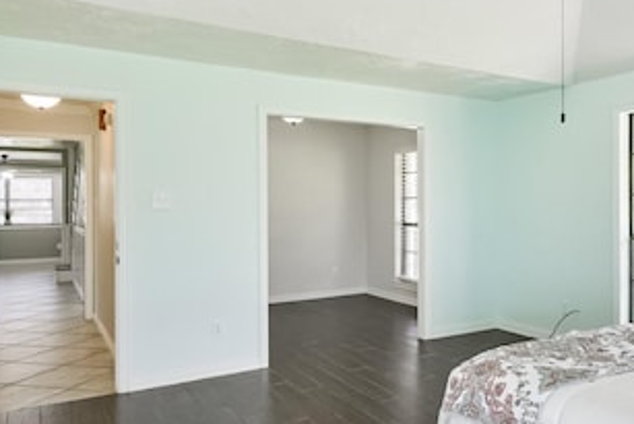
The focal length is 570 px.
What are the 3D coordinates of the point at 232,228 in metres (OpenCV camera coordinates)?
(-0.62, 0.13, 4.63)

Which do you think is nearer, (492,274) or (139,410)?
(139,410)

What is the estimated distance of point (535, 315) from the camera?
5.21m

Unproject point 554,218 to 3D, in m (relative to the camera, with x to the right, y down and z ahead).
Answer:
(2.23, 0.06, 4.98)

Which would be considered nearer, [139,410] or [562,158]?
[139,410]

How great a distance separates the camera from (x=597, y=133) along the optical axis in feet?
14.9

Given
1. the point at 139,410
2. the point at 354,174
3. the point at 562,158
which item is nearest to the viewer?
the point at 139,410

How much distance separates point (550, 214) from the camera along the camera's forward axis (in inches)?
197

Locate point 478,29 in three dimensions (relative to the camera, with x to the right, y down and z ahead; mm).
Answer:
(1181, -1322, 3965)

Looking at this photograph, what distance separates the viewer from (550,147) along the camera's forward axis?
5009mm

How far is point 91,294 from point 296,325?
2.40 metres

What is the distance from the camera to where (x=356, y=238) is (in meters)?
8.35

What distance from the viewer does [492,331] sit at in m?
5.56

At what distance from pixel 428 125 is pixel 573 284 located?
6.61 ft

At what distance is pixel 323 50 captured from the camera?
13.0 feet

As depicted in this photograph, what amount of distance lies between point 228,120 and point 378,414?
247 centimetres

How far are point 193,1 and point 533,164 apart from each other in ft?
11.1

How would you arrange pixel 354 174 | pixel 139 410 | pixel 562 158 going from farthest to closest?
1. pixel 354 174
2. pixel 562 158
3. pixel 139 410

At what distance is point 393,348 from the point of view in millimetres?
5149

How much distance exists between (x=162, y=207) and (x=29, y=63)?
1.23 metres

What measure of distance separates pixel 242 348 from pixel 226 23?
2483 millimetres

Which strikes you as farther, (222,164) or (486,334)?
(486,334)

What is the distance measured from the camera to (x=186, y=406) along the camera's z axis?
156 inches
